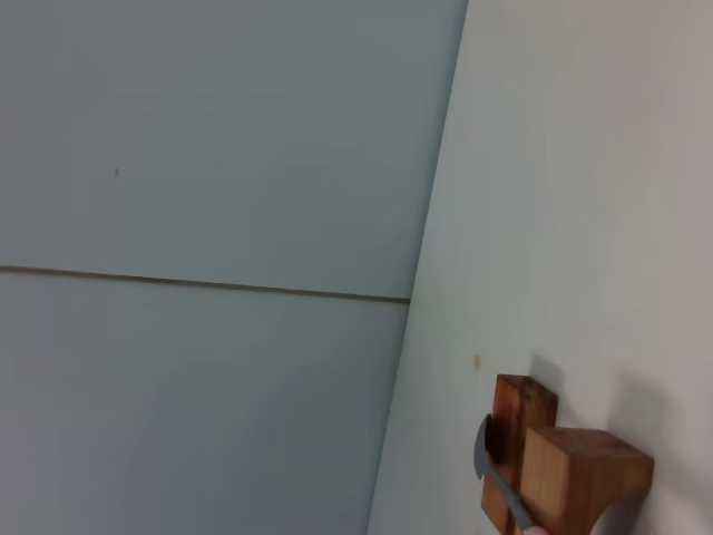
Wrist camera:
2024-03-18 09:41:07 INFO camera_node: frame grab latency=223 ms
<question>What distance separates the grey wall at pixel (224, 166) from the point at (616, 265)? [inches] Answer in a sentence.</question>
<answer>Between the grey wall at pixel (224, 166) and the point at (616, 265), the distance is 13.5 inches.</answer>
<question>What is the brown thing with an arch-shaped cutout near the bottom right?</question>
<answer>It looks like a wooden block, possibly a toy arch.</answer>
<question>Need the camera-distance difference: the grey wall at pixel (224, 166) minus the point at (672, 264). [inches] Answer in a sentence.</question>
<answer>From the viewpoint, the grey wall at pixel (224, 166) is farther than the point at (672, 264) by approximately 11.9 inches.</answer>
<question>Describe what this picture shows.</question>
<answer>A tilted view of a plain white surface beside a blue-grey panelled wall, with a couple of brown wooden blocks and a thin grey utensil-like object near the bottom.</answer>
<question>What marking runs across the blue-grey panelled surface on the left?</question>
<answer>A thin brownish line runs across it, splitting it into two parts.</answer>
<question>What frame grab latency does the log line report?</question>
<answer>223 ms</answer>
